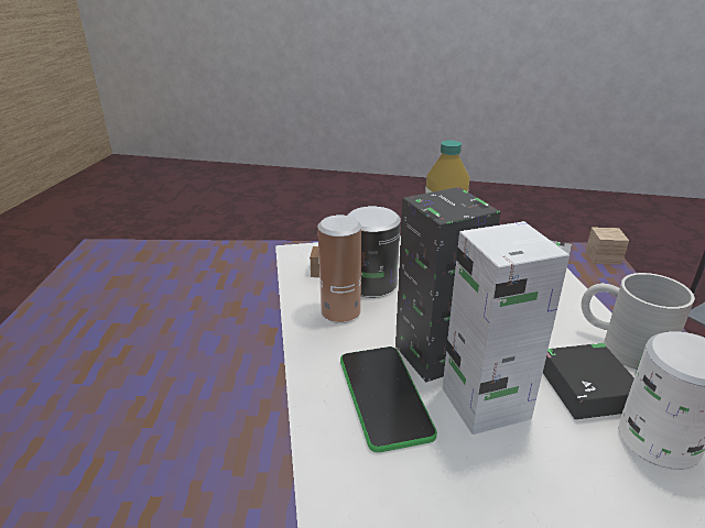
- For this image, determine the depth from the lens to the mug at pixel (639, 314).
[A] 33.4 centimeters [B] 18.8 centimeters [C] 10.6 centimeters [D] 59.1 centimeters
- D
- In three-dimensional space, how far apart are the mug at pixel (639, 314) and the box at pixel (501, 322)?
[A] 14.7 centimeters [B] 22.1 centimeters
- B
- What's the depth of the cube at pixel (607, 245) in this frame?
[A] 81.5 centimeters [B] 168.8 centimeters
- A
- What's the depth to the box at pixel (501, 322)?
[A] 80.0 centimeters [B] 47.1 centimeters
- B
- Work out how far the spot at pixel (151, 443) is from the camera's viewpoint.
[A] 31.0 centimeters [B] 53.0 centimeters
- B
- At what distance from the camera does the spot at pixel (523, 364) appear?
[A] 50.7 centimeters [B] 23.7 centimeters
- A
